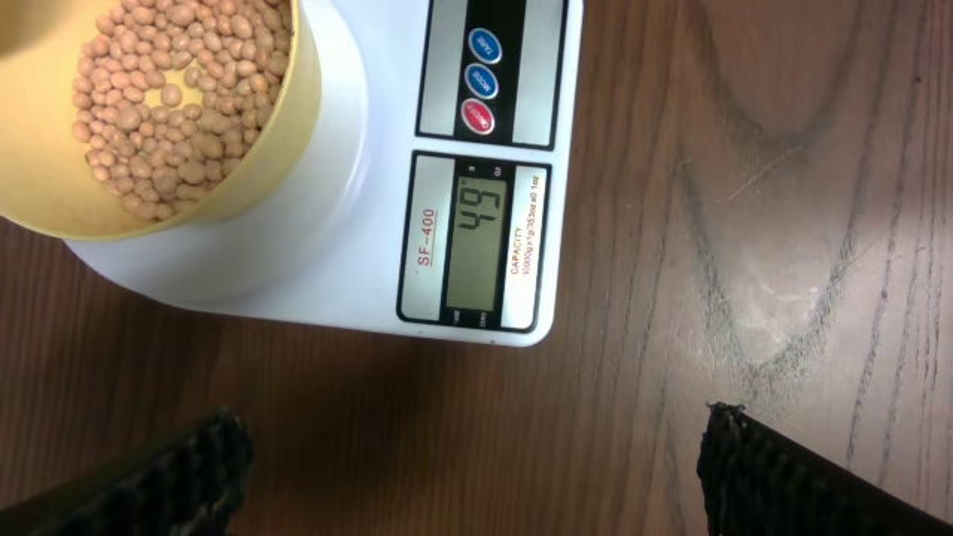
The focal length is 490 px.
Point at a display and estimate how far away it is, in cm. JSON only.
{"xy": [481, 203], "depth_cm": 19.6}
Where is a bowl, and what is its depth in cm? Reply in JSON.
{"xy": [54, 201], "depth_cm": 16.0}
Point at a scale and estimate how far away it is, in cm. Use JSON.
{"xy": [398, 244], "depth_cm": 19.4}
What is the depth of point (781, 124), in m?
0.201
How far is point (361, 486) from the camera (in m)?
0.210
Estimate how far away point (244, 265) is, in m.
0.190
